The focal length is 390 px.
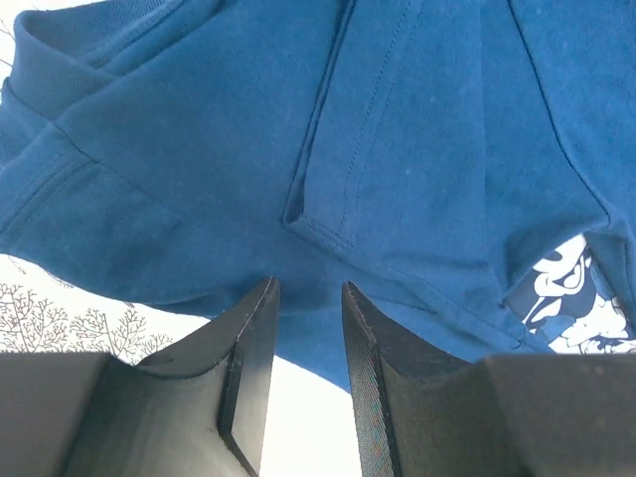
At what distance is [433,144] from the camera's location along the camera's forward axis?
0.569 feet

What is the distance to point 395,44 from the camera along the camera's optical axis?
0.515 feet

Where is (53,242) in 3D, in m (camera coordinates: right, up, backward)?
(-0.089, 0.000, -0.133)

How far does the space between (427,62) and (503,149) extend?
55mm

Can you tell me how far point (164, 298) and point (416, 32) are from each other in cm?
14.9

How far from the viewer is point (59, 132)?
128 millimetres

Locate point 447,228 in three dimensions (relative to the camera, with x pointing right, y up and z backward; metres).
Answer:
(0.066, 0.007, -0.186)

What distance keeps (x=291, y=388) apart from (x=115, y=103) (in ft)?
0.487

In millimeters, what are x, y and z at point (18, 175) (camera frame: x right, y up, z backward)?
(-97, 22, -127)

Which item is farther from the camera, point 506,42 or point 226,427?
point 506,42

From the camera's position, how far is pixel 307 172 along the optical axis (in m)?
0.165

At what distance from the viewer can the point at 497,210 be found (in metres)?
0.189

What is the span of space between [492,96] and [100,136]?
0.524ft

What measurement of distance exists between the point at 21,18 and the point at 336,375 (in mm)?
190

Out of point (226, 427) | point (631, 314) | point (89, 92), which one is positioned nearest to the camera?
point (226, 427)

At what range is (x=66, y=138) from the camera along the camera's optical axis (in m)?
0.129

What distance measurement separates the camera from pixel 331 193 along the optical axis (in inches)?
6.59

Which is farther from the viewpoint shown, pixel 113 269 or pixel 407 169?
pixel 407 169

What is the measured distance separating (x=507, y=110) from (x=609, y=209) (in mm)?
72

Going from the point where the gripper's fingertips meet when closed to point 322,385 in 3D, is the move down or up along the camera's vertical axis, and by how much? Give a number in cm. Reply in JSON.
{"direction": "down", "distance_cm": 5.5}

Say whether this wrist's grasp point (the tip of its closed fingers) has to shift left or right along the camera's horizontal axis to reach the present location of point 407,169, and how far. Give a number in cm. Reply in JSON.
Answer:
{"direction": "right", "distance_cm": 4.5}

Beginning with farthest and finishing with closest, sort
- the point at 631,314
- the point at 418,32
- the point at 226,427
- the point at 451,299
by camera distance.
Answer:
the point at 631,314 → the point at 451,299 → the point at 418,32 → the point at 226,427

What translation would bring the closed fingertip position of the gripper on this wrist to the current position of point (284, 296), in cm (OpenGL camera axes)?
(-1.0, -0.6, -2.3)

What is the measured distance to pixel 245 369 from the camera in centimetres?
8.2

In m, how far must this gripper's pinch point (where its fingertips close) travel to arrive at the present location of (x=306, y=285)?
0.024

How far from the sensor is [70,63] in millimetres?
124

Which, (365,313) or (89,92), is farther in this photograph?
(89,92)
